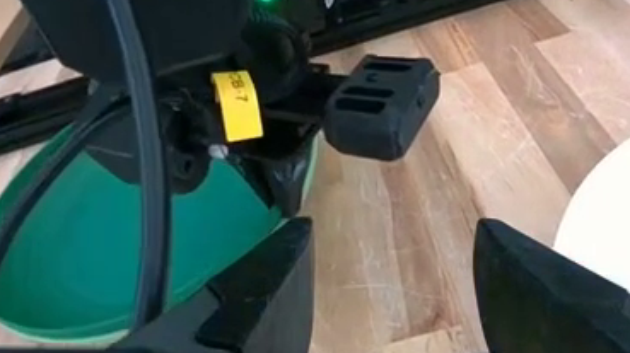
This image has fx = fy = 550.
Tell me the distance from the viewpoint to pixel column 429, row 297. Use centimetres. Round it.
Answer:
31 centimetres
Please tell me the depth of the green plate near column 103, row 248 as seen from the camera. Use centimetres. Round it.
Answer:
40 centimetres
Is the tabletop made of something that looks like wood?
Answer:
Yes, it looks like wood.
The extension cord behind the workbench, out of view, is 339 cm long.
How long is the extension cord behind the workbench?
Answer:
The extension cord is 339 cm long.
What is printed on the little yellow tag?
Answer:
Black characters that seem to read "CB-7".
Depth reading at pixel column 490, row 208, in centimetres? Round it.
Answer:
34 centimetres
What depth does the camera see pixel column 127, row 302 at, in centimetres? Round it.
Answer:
36 centimetres
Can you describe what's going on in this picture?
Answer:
A close view looks down at a wood-look surface, with two dark gripper fingers reaching in from the bottom edge. Another black mechanical device with cables and a yellow label hangs over a round green dish on the left. Part of a round white object shows at the right edge.
